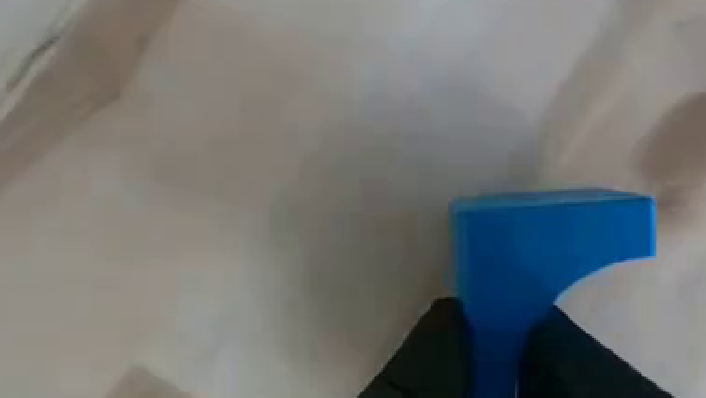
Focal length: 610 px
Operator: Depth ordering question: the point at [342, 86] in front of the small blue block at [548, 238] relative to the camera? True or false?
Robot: False.
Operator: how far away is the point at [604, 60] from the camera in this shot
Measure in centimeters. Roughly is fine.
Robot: 12 centimeters.
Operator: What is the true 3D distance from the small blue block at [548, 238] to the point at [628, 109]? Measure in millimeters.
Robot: 52 millimeters.
